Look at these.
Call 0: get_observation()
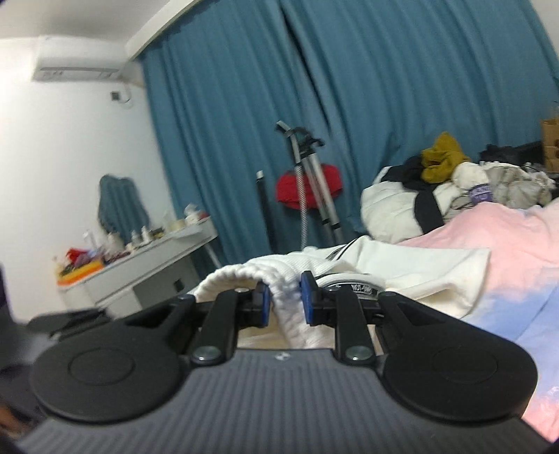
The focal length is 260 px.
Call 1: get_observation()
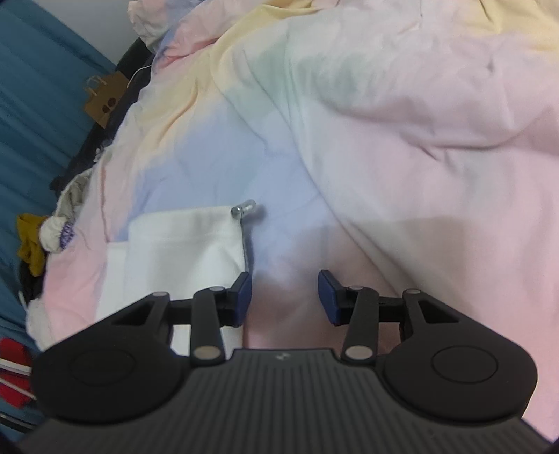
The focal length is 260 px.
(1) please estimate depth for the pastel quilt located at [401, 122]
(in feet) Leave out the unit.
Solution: 0.5
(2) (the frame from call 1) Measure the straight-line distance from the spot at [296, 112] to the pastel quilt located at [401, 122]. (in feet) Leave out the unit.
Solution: 0.3
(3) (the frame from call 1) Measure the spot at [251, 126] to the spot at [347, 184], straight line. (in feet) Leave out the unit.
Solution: 0.4
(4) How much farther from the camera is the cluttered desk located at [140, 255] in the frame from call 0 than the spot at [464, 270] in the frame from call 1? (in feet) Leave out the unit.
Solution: 4.3
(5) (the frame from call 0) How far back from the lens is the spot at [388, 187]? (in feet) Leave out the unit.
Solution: 4.1
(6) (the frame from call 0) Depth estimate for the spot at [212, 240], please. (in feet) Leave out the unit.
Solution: 6.9
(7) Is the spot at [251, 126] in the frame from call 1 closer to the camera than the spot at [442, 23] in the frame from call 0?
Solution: Yes.
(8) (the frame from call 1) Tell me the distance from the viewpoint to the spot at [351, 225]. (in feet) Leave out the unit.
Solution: 0.5
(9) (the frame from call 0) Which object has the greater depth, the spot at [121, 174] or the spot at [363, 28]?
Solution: spot at [121, 174]
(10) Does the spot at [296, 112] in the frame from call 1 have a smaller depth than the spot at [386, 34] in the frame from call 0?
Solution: Yes.
